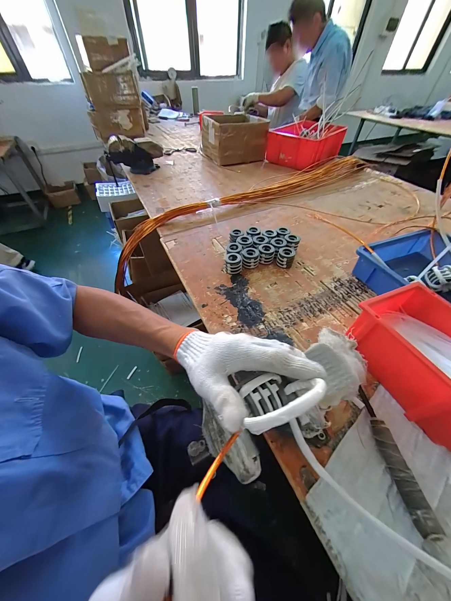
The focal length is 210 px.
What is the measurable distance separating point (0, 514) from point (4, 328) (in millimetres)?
173

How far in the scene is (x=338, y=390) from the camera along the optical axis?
0.898 feet

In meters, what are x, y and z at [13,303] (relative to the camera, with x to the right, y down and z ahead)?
(-0.234, 0.004, 0.227)

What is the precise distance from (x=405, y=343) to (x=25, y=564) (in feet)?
1.789

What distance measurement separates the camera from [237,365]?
230 mm

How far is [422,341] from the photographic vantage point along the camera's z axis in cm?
38.9

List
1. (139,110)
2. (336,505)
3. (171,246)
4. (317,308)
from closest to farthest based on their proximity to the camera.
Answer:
(336,505) < (317,308) < (171,246) < (139,110)

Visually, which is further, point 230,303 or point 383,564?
point 230,303

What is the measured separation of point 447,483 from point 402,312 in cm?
28.3

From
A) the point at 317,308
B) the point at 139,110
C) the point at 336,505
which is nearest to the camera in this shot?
the point at 336,505

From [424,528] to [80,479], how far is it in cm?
43.0

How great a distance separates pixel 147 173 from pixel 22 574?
141.6cm

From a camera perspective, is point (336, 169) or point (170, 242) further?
point (336, 169)

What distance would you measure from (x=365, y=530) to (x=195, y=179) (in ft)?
4.369

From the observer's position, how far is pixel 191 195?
3.209ft

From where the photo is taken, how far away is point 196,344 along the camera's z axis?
0.276 m

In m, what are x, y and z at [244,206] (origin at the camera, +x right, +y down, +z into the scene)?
(0.083, -0.409, 0.893)

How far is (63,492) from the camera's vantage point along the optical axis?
0.234 metres

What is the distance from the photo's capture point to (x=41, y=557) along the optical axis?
8.93 inches

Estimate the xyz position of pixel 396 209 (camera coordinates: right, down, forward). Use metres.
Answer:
(0.744, -0.397, 0.896)

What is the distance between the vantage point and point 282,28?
168.7cm

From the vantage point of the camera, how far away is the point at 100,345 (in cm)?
133.6

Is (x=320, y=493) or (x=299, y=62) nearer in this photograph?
(x=320, y=493)
